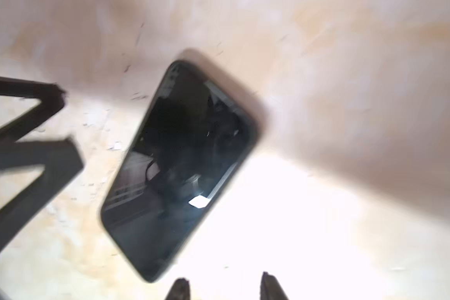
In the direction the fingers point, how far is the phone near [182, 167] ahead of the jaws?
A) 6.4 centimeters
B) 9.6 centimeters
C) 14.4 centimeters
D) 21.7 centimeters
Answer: B) 9.6 centimeters
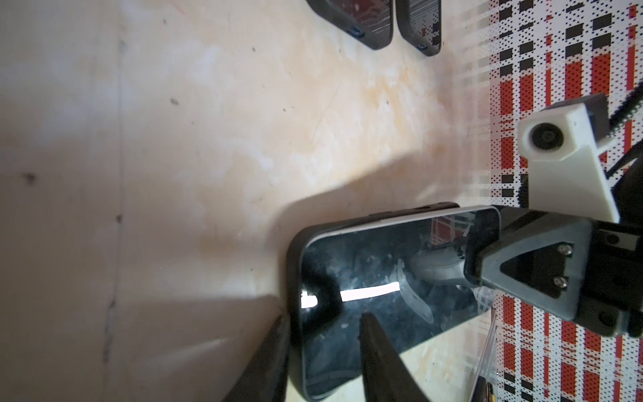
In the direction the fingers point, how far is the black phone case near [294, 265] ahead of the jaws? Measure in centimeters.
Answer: 1.0 centimeters
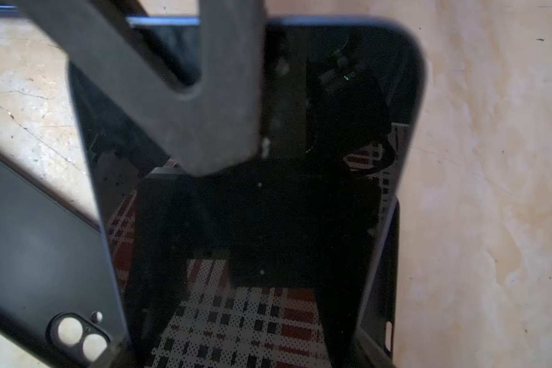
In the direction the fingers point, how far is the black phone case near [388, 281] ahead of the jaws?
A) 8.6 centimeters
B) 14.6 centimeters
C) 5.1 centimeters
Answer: A) 8.6 centimeters
